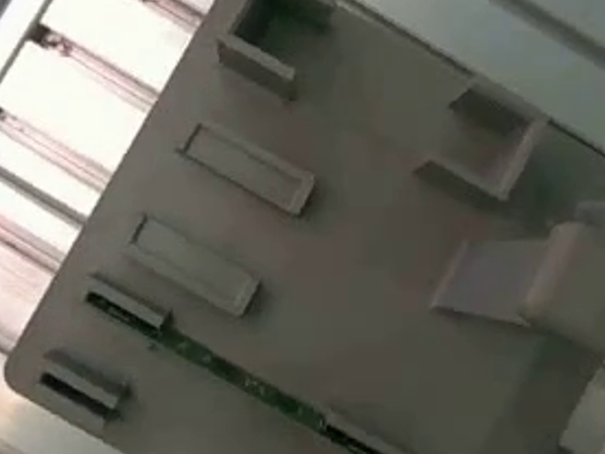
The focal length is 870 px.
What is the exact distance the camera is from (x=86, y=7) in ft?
1.209

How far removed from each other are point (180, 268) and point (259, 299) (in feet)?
0.117

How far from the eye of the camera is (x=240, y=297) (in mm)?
351

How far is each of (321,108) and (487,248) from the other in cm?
9.0

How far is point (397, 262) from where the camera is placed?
0.366 meters

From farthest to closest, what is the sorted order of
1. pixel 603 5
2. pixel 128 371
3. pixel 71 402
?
pixel 603 5
pixel 128 371
pixel 71 402

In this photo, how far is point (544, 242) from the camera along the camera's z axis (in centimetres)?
24.4

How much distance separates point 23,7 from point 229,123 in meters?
0.103

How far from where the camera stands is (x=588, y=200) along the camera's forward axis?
372 millimetres

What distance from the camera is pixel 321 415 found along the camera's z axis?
1.160ft

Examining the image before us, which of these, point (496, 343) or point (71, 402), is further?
point (496, 343)

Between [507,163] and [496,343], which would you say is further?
[496,343]

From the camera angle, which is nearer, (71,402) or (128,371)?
(71,402)

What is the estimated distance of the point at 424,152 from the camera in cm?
36.8

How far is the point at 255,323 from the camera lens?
361 millimetres

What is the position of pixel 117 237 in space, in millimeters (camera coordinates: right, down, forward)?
(-76, 4, 356)

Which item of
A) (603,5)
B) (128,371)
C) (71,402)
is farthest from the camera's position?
(603,5)

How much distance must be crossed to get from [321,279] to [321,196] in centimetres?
3.5

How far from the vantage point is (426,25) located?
37.6 centimetres

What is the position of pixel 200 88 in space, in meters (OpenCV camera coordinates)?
(-0.043, -0.058, 0.363)

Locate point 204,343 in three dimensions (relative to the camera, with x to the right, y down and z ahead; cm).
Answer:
(-4.0, 4.8, 35.9)

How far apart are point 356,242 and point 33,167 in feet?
0.460

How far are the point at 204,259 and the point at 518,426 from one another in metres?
0.149
